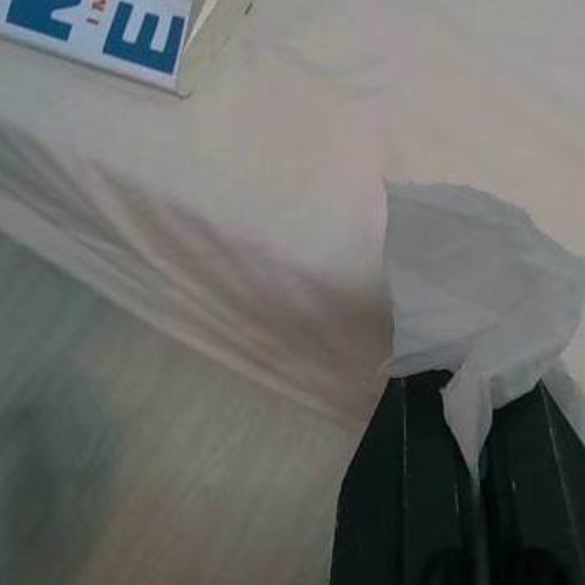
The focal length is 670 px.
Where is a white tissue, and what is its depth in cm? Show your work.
Pixel: (488, 294)
Endpoints: (394, 328), (570, 336)
Apparent size = sqrt((570 - 394)**2 + (336 - 328)**2) = 176 px
Actual size ~ 2.4 cm
Distance from the camera = focal length * actual size / apparent size = 670 * 2.4 / 176 = 9.1 cm
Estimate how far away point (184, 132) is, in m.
0.27
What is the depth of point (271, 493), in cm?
66.9
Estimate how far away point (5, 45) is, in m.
0.30
